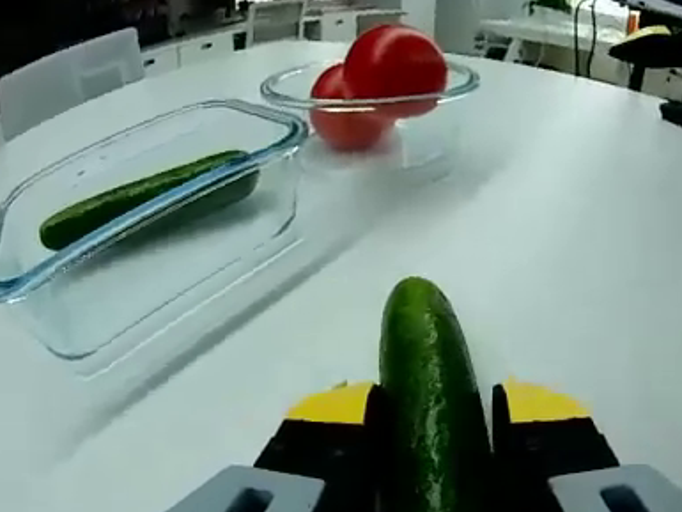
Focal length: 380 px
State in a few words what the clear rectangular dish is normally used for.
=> Holding or storing food
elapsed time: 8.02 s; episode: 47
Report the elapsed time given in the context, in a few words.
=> 8.02 s
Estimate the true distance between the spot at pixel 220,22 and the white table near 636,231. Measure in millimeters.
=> That's roughly 4223 millimetres.
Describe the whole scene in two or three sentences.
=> A gripper with yellow and black fingers holds a green cucumber over a white table. Beyond it are a clear rectangular dish with another cucumber inside and a clear round bowl with red tomatoes. A pale chair and other furniture can be seen in the background.
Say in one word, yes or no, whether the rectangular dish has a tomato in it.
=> No
